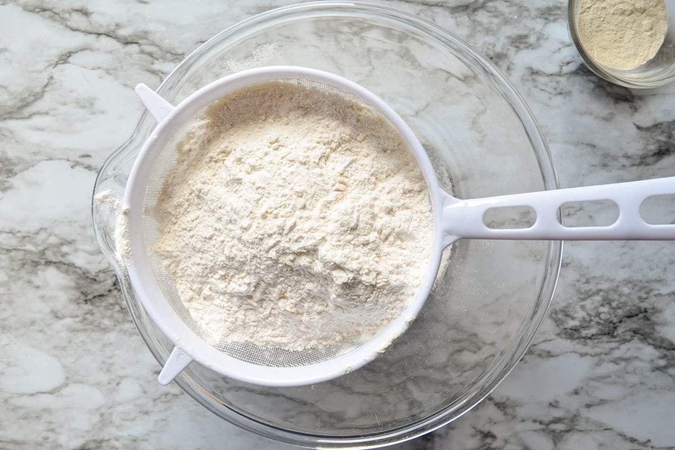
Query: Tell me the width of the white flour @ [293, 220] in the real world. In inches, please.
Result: My estimate is 6.0 inches.
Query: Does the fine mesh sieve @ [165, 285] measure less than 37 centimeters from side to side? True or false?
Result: True
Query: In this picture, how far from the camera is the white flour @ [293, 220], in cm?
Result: It's 38.7 centimeters away.
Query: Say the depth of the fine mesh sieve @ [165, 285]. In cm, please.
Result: 42.9 centimeters, roughly.
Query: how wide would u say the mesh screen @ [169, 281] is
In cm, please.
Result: Around 16.2 centimeters across.
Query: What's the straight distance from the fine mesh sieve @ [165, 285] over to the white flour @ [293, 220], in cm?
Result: Estimated: 9.6 centimeters.
